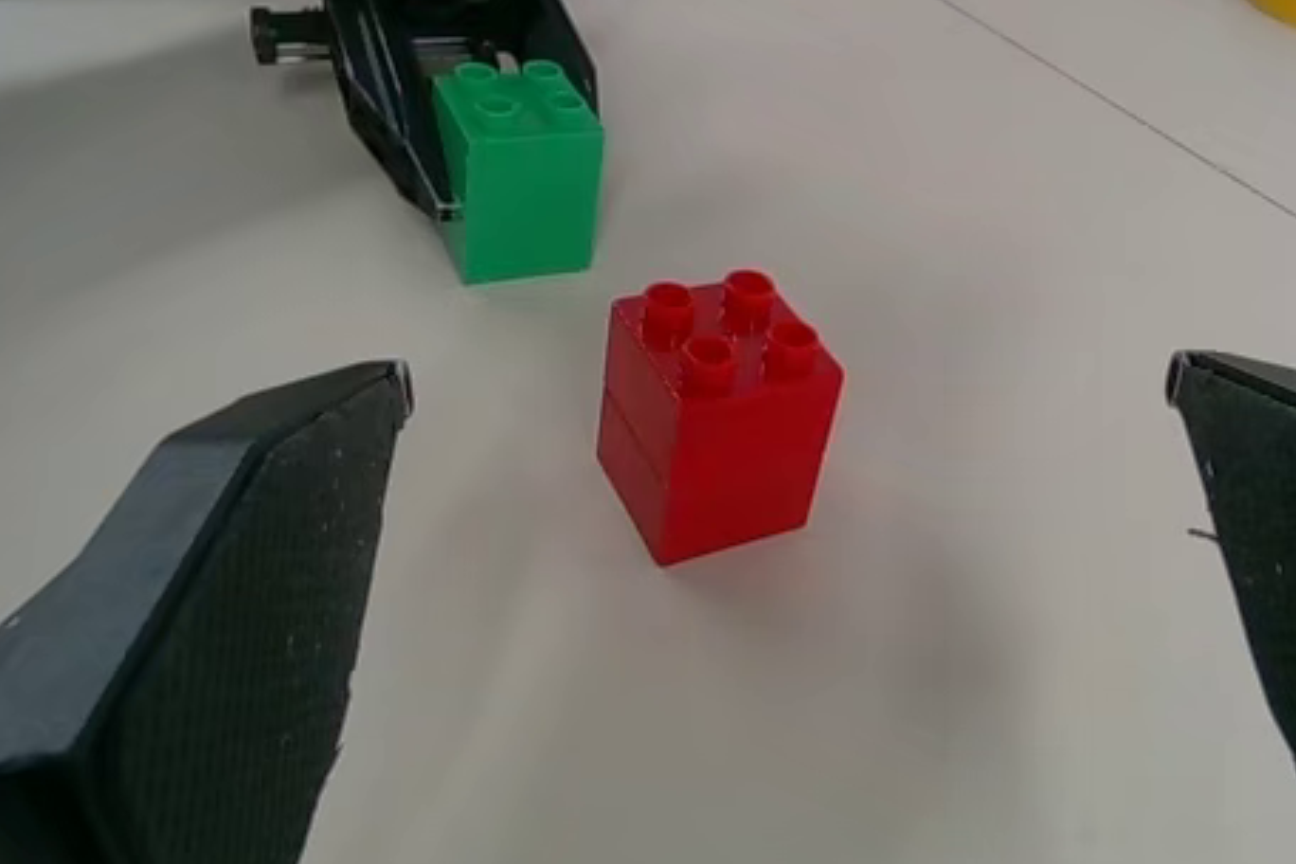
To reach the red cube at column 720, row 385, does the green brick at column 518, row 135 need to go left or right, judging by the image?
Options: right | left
right
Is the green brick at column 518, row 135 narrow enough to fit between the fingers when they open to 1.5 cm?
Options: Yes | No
No
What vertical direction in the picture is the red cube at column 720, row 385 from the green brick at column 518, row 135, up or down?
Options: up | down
down
